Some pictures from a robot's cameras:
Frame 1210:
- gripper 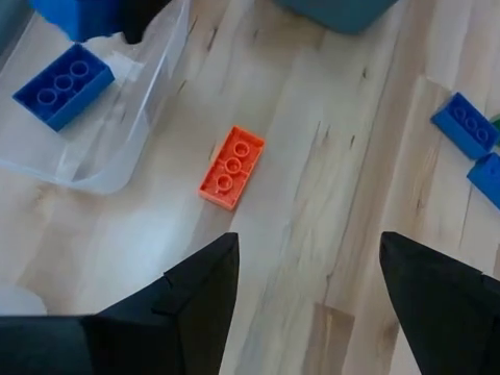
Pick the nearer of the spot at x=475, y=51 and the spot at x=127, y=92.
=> The spot at x=127, y=92
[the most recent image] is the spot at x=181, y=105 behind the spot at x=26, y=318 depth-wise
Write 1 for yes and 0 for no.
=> 1
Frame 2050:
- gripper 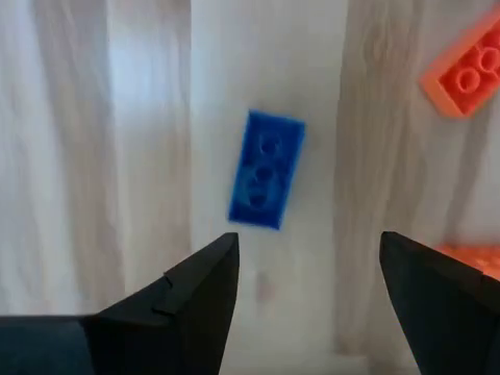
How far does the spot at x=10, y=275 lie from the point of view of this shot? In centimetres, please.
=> 22.1 cm
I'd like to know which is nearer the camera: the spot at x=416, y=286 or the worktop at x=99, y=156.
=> The spot at x=416, y=286
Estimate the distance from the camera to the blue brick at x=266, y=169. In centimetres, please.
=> 19.0 cm
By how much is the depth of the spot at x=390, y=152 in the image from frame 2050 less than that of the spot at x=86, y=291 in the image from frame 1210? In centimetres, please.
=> 5.1 cm
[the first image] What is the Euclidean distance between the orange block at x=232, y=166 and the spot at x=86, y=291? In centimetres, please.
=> 14.7 cm
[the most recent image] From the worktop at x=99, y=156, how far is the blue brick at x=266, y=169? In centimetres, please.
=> 9.8 cm
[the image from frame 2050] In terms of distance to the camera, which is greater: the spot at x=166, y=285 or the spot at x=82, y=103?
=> The spot at x=82, y=103
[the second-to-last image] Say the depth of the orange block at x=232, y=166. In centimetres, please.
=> 28.5 cm
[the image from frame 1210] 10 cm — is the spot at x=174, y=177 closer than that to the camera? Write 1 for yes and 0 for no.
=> 0
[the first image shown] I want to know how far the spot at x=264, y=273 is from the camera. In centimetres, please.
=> 28.5 cm
